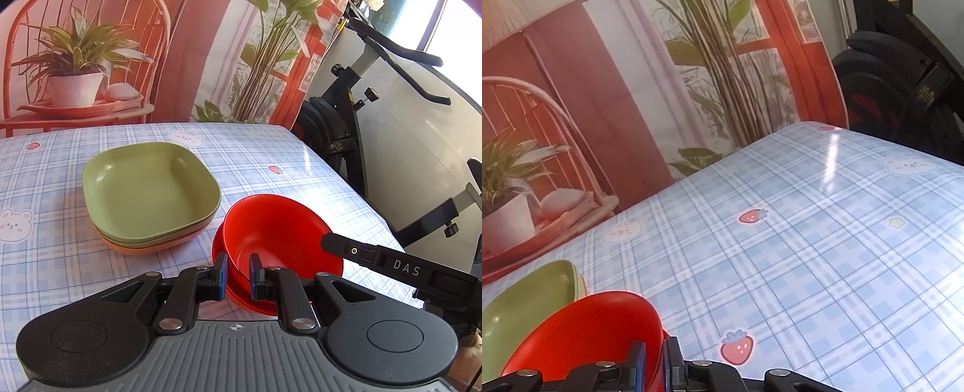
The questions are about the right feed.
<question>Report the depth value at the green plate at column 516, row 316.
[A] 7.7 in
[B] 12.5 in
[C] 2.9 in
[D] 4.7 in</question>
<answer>[B] 12.5 in</answer>
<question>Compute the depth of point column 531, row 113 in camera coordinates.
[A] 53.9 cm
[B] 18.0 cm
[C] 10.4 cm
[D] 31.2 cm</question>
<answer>[A] 53.9 cm</answer>
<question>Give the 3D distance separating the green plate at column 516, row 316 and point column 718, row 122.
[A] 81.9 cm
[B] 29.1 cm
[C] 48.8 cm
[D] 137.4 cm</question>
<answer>[C] 48.8 cm</answer>
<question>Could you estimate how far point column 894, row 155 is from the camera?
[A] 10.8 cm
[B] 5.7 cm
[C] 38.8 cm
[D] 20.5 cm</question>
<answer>[C] 38.8 cm</answer>
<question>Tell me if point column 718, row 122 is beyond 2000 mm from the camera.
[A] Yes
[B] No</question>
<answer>[B] No</answer>
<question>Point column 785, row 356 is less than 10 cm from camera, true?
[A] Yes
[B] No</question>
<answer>[B] No</answer>
